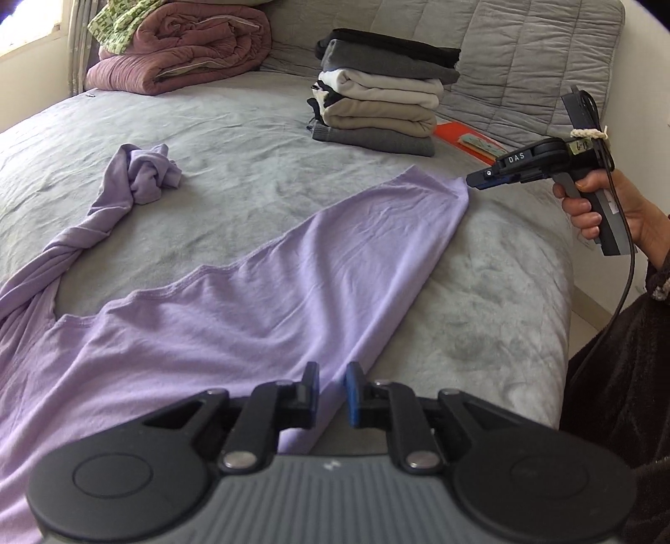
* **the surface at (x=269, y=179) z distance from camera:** 0.330m
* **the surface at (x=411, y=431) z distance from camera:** 0.071m
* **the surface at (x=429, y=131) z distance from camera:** 0.443m
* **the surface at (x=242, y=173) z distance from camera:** 0.334m
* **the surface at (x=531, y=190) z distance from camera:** 0.455m
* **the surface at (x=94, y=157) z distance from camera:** 0.350m
